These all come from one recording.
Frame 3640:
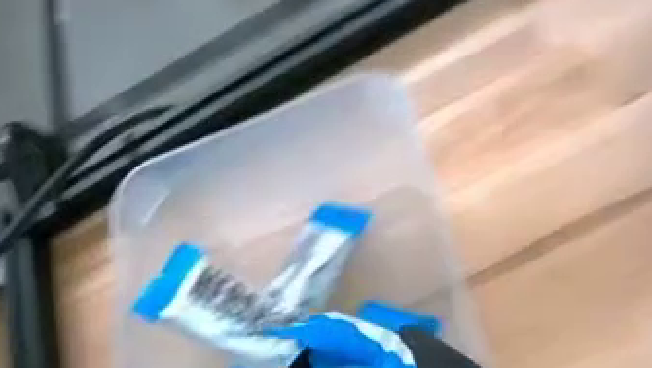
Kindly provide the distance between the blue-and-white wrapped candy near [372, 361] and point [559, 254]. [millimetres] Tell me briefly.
179mm

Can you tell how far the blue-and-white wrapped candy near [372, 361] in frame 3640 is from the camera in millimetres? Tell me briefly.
88mm.

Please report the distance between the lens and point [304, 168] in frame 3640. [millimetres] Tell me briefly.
Around 272mm.

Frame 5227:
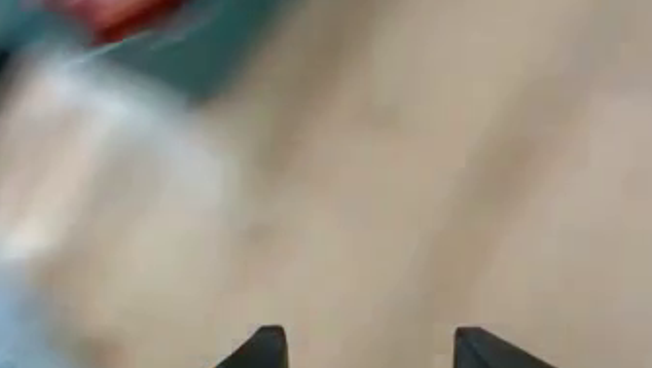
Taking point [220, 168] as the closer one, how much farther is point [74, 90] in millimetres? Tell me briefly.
About 74mm further away.

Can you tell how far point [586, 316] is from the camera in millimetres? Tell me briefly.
Its depth is about 228mm.

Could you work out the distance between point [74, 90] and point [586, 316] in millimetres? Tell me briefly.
Roughly 325mm.

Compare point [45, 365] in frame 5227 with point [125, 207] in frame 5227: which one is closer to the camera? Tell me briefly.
Point [45, 365] in frame 5227.

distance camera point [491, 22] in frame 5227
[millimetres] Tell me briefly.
Depth: 284mm.

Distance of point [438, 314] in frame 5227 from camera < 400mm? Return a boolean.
True

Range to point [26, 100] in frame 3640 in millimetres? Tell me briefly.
I'd say 1914mm.

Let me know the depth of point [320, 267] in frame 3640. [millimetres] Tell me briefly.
260mm from the camera.

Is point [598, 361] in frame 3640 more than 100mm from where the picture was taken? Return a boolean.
True

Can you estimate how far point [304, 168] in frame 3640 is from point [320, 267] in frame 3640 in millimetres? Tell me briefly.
Approximately 43mm.

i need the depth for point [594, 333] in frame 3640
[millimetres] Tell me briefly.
The depth is 226mm.

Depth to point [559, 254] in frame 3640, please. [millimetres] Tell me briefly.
Around 246mm.

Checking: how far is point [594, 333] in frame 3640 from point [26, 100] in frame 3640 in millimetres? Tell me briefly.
It's about 1987mm.

